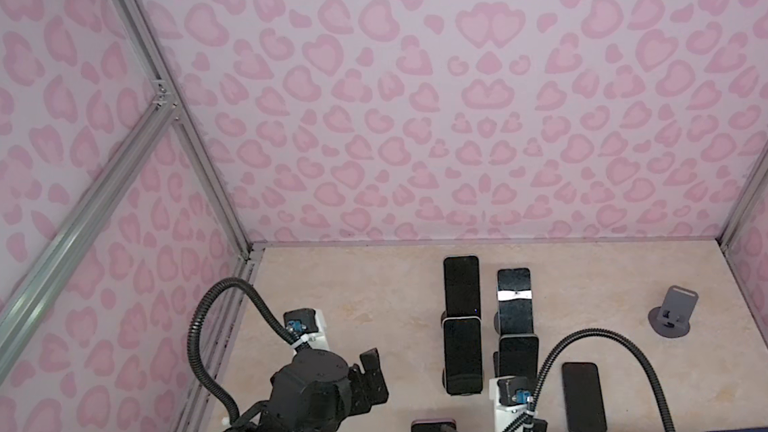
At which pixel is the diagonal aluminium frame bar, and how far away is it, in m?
(158, 113), 0.892 m
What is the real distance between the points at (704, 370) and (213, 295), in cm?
92.5
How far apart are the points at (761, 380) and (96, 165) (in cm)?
124.1
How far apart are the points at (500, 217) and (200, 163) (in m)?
0.660
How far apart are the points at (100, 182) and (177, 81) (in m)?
0.279
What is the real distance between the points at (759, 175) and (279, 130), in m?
1.028
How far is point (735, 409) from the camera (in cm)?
95.6
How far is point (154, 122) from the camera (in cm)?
87.4
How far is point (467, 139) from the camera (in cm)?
105.7
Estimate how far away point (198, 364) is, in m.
0.450
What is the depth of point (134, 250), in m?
0.871
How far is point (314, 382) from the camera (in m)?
0.480
